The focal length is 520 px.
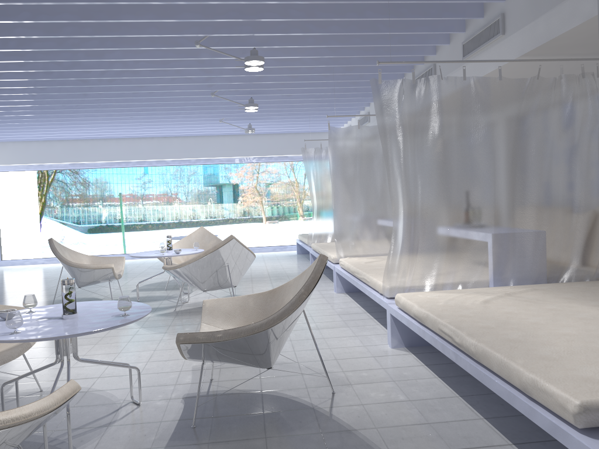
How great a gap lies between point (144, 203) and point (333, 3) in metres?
9.13

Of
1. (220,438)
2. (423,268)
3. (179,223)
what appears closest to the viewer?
(220,438)

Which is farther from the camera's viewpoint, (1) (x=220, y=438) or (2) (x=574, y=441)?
(1) (x=220, y=438)

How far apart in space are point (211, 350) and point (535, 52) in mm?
2959

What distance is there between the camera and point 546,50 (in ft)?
11.6

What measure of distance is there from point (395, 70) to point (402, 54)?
716 mm

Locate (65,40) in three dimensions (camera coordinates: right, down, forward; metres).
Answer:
(-2.03, -1.61, 4.51)

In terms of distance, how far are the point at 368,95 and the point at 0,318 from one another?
19.0 ft

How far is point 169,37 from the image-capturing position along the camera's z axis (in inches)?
181

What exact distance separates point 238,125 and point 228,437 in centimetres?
776

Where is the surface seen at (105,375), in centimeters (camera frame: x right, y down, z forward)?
(-123, 95, 328)

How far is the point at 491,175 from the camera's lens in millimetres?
3630

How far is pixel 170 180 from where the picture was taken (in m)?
12.2

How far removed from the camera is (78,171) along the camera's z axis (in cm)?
1201

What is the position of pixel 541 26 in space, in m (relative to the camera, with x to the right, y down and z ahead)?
(1.58, -1.30, 3.39)

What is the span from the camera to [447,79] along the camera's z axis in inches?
142

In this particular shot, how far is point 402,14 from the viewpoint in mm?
4105

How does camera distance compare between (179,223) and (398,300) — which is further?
(179,223)

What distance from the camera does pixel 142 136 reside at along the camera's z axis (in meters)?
10.4

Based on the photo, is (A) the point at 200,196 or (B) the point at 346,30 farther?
(A) the point at 200,196

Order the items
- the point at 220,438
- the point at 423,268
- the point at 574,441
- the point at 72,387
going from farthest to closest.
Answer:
the point at 423,268
the point at 220,438
the point at 72,387
the point at 574,441

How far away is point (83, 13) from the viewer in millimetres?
3855

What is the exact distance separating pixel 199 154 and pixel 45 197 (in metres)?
4.15
